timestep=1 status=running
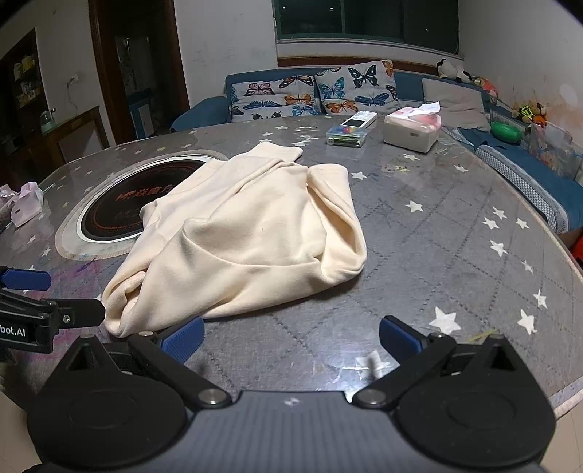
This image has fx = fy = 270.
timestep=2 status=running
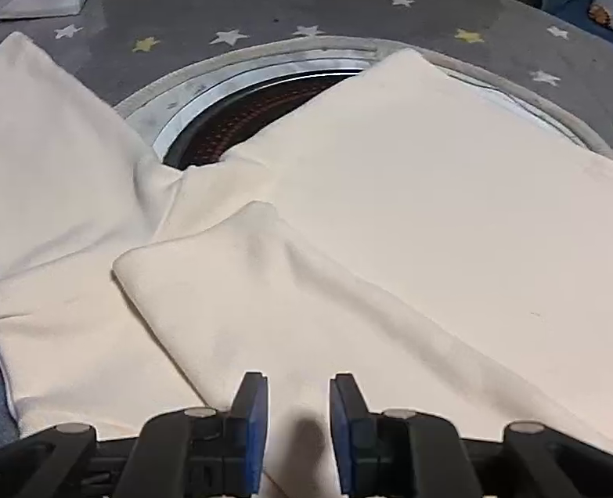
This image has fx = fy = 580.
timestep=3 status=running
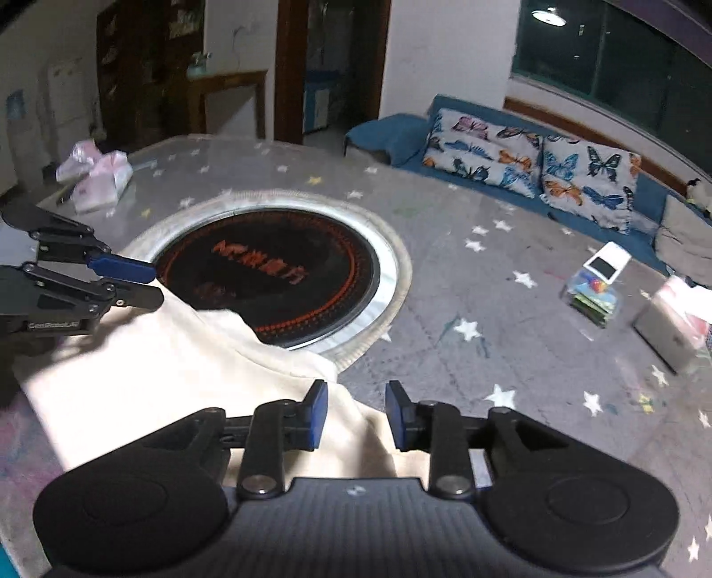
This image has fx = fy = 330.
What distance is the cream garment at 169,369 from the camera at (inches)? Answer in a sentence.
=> The camera sees the cream garment at 169,369 at a depth of 7.5 inches.
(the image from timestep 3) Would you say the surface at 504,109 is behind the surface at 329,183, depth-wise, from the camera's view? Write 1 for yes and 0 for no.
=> 1
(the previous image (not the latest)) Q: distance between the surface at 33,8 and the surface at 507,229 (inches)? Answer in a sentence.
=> The actual distance between the surface at 33,8 and the surface at 507,229 is close to 16.0 inches.
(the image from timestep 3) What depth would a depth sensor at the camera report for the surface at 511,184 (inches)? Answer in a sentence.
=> The camera depth at the surface at 511,184 is 57.4 inches.
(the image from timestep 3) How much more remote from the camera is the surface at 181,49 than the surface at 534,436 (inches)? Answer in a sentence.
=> With the surface at 534,436 set to zero depth, the surface at 181,49 sits at 81.7 inches.
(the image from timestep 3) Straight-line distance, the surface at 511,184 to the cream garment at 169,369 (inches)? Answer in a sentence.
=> The vector from the surface at 511,184 to the cream garment at 169,369 has a length of 66.6 inches.
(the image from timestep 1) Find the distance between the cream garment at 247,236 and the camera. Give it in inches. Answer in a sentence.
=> The cream garment at 247,236 appears at a camera distance of 8.3 inches.
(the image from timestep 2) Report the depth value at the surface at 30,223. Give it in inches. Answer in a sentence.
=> Measured from the camera, the surface at 30,223 is 10.0 inches away.
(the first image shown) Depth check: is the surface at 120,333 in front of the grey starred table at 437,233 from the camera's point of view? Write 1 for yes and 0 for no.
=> 1
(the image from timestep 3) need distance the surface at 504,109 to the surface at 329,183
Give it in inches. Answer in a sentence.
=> The vector from the surface at 504,109 to the surface at 329,183 has a length of 73.7 inches.
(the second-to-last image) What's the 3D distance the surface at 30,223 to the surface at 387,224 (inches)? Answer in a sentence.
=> The estimated distance from the surface at 387,224 to the surface at 30,223 is 6.6 inches.
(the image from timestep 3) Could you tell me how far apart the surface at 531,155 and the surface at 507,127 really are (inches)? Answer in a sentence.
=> The surface at 531,155 and the surface at 507,127 are 8.1 inches apart.
